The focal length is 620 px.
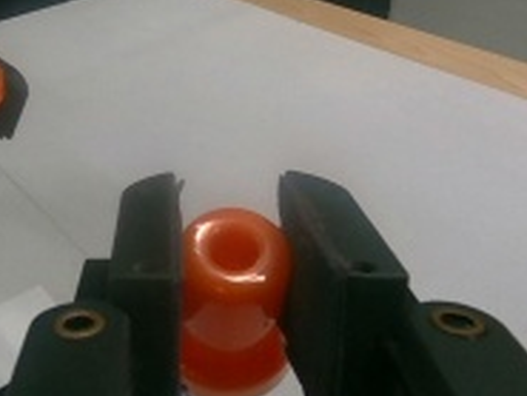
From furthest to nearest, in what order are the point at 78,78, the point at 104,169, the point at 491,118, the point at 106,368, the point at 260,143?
the point at 78,78
the point at 491,118
the point at 260,143
the point at 104,169
the point at 106,368

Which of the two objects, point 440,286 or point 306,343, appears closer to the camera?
point 306,343

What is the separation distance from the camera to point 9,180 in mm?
345

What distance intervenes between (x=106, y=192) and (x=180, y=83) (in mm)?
137

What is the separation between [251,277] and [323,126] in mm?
318

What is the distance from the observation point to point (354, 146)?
0.381 meters

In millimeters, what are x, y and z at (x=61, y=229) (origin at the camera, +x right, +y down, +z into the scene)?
(-105, 16, 311)

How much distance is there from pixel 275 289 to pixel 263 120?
1.046 feet

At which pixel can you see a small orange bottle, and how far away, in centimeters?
(232, 303), 8.9 centimeters

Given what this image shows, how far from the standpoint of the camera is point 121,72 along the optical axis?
46.1 cm

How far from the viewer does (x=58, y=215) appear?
1.052 ft

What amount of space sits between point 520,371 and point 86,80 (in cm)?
42.8

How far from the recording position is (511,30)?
167.3 cm

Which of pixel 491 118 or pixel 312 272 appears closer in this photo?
pixel 312 272

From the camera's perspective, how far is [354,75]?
459 mm

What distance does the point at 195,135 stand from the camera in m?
0.390

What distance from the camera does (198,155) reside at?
37.0 centimetres

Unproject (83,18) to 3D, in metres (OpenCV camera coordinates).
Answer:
(-0.164, -0.165, 0.548)
